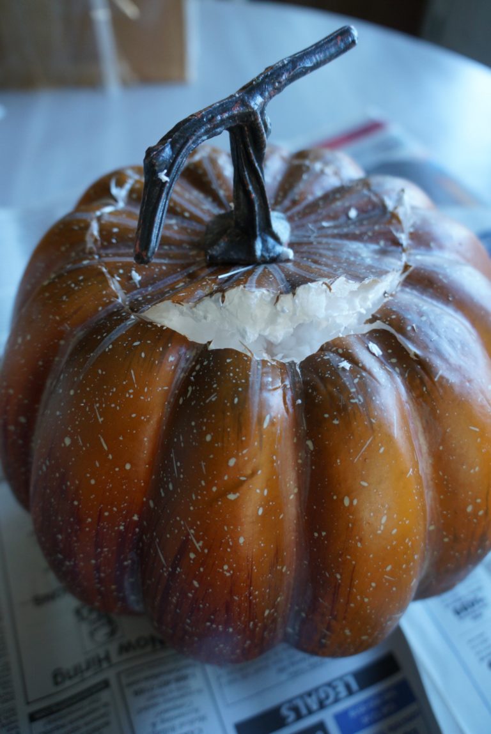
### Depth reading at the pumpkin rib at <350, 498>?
around 459 mm

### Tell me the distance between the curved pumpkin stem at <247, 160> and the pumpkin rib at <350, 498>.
around 175 mm

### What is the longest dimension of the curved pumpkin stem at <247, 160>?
around 150 mm

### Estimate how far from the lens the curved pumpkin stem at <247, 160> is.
around 478 mm

